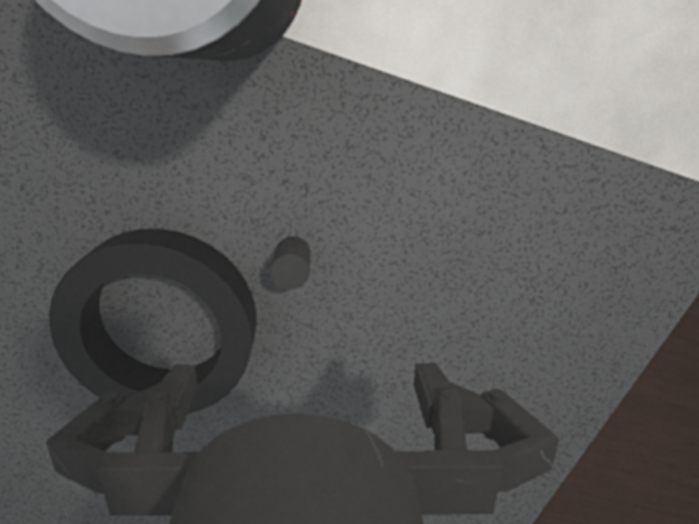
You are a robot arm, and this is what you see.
Operator: Is the spot at pixel 546,351 set back farther from the camera than the spot at pixel 216,133? Yes or no?
Robot: yes
Operator: camera distance: the spot at pixel 481,519 less than the cap at 291,262? Yes or no?
Robot: no
Operator: What's nearer the camera in this picture, the spot at pixel 164,94 or the spot at pixel 691,445?
Robot: spot at pixel 164,94
Operator: Which one is more in the foreground, the spot at pixel 86,500 or the spot at pixel 254,243?
Robot: spot at pixel 254,243
